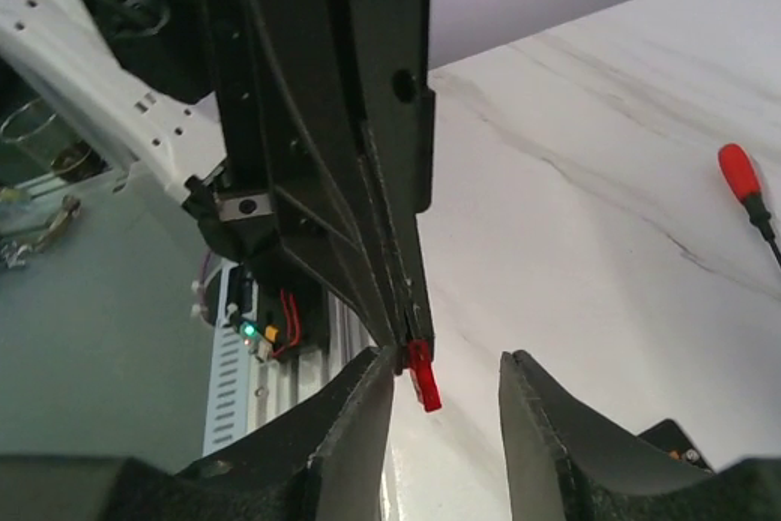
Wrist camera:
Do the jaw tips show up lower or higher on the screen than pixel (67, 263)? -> Lower
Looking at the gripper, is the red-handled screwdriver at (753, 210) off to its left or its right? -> Right
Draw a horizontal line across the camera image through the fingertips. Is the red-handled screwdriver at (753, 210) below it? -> No
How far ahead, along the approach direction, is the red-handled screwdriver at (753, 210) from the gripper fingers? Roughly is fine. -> 26 cm
